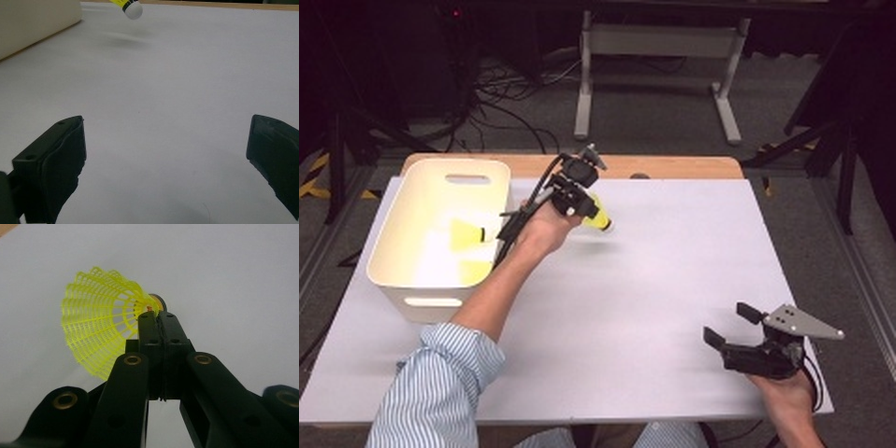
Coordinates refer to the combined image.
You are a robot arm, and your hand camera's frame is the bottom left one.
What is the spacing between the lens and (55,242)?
0.212 meters

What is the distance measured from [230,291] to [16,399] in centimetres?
24.3

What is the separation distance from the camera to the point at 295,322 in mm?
231

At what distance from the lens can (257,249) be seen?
9.47 inches

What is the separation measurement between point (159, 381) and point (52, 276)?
0.175 meters

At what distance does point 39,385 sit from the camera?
0.186 meters

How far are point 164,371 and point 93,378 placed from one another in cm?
12.3

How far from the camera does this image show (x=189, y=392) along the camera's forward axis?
0.079m

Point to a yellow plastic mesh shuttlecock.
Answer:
[102,324]

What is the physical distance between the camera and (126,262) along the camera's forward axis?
218 mm

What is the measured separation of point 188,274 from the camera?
22.4cm

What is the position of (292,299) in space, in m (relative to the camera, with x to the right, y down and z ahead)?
(0.161, -0.042, 0.235)

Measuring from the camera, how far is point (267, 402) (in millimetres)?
62

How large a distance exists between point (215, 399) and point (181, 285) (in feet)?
0.587

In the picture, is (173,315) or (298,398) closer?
(298,398)

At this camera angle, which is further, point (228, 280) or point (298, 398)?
point (228, 280)

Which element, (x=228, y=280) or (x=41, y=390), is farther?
(x=228, y=280)

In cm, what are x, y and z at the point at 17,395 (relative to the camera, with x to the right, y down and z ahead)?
(-12.3, 5.5, 18.2)
